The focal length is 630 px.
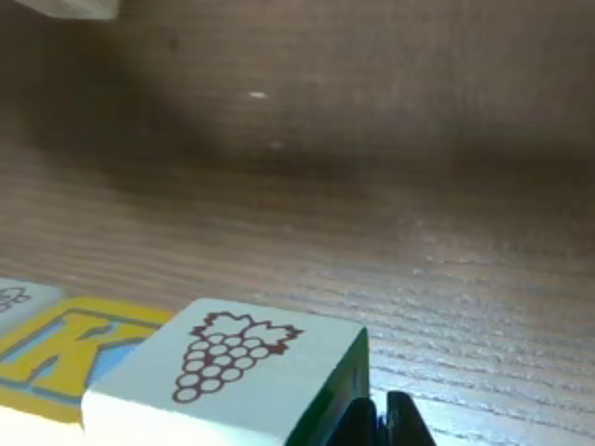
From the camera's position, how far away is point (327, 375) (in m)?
0.090

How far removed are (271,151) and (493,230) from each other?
73 mm

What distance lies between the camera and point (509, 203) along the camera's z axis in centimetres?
17.2

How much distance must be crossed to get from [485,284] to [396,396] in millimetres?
93

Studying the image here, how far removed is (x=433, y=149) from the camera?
0.181 m

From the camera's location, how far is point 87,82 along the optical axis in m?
0.228

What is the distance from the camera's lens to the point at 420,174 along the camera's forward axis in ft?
0.598

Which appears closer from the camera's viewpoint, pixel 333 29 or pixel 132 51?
pixel 333 29

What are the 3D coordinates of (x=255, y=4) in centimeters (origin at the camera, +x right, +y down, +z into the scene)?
(-1.3, -7.1, 20.5)

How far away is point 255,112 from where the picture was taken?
0.666ft

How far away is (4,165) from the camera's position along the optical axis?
241 mm

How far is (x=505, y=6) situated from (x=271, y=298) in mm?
112

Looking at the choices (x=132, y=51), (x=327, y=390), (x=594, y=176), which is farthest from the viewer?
(x=132, y=51)

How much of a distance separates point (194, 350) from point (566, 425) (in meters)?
0.117

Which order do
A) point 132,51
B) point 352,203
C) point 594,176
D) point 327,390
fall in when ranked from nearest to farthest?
point 327,390
point 594,176
point 352,203
point 132,51

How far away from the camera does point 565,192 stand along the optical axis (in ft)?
0.548

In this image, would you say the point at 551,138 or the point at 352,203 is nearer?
the point at 551,138

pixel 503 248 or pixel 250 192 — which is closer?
pixel 503 248

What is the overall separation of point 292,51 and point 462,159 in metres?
0.065

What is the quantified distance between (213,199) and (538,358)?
111 millimetres

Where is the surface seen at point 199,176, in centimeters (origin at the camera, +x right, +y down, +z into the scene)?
(-3.1, -1.5, 21.0)

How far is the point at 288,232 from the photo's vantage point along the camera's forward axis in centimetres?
19.7

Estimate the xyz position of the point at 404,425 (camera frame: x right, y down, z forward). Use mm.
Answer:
(14, 26, 79)
